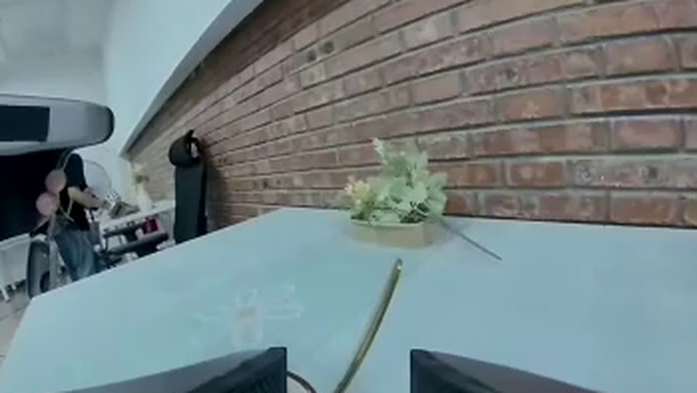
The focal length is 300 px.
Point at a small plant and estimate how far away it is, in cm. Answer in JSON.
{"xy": [405, 194], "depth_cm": 49.8}
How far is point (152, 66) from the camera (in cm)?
142.1
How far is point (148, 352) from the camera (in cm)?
29.7
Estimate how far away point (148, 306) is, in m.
0.416
